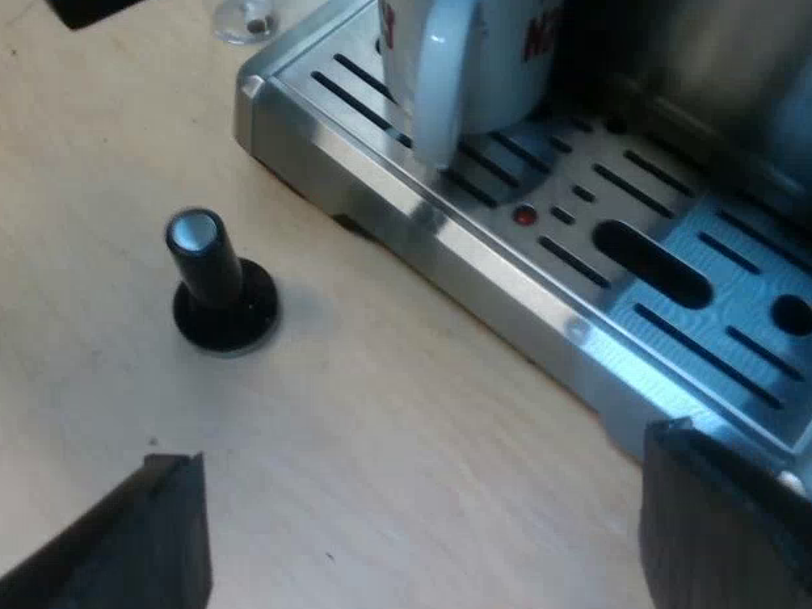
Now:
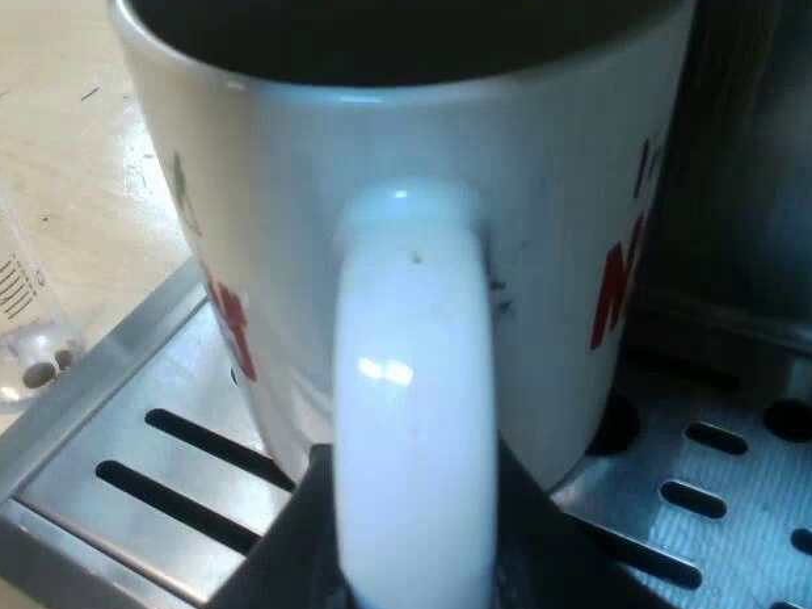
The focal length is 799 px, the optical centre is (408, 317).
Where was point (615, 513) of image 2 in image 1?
[528, 142]
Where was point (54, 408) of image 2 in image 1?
[290, 42]
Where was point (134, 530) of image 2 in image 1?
[328, 103]
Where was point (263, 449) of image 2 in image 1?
[387, 83]
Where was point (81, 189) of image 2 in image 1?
out of view
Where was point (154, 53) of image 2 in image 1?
out of view
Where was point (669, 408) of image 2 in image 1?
[568, 109]
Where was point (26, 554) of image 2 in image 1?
[281, 101]
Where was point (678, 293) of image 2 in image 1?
[595, 59]
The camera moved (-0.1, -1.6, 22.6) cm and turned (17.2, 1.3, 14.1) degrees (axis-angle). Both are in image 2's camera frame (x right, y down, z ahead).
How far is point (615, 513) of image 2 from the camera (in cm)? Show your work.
Match in image 1: (528, 142)
Lens distortion: small
Corrected for the turn = (528, 142) rotated by (-17.2, -1.3, -14.1) degrees = (491, 361)
Disparity in y = 361 − 513 = -152 px
Pixels from centre = 361 − 317 = 44 px
Depth = (focal length × move down − pixels from centre × move ahead) / disparity = (799 × (-1.6) − 44 × 22.6) / (-152) = (-1278.4 − 994.4) / (-152) = -2272.8 / (-152) = 15.0 cm
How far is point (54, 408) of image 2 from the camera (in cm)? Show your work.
Match in image 1: (290, 42)
Lens distortion: small
Corrected for the turn = (290, 42) rotated by (-17.2, -1.3, -14.1) degrees = (246, 326)
Disparity in x = 246 − 54 = 192 px
Pixels from centre = 246 − 408 = -162 px
Depth = (focal length × move right − pixels from centre × move ahead) / disparity = (799 × (-0.1) − (-162) × 22.6) / 192 = (-79.9 − (-3661.2)) / 192 = 3581.3 / 192 = 18.7 cm
